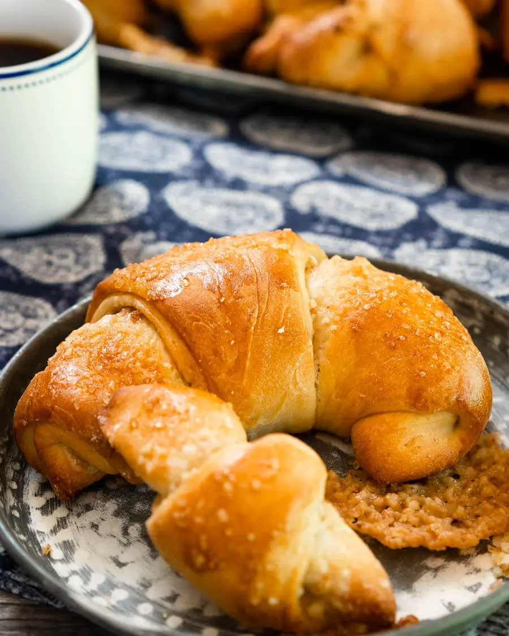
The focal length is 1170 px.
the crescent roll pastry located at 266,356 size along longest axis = 12.0 cm
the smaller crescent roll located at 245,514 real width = 4.3 cm
